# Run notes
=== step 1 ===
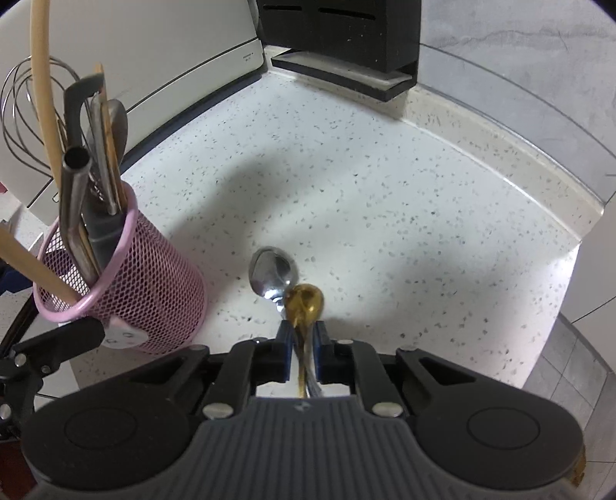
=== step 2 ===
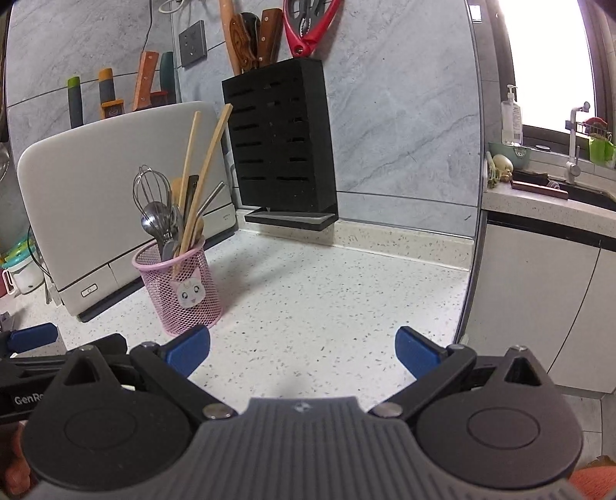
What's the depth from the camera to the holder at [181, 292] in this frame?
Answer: 27.9 cm.
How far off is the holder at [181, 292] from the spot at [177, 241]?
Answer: 6.3 cm.
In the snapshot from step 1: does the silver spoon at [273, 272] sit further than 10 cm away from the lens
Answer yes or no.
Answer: Yes.
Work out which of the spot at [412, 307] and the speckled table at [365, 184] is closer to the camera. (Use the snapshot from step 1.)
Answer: The spot at [412, 307].
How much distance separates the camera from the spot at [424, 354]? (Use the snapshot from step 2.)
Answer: 10.4 cm.
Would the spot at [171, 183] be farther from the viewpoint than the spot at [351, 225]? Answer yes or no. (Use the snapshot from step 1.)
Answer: Yes.
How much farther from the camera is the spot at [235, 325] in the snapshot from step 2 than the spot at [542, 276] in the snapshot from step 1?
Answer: 15.3 cm.
